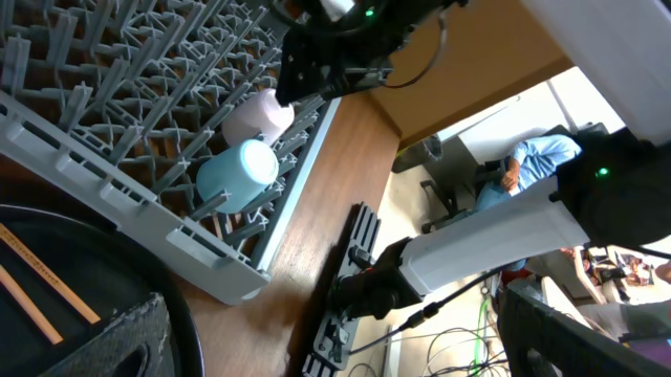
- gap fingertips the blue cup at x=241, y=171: 12in.
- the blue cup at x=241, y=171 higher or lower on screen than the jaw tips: Higher.
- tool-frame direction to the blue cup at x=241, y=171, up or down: Down.
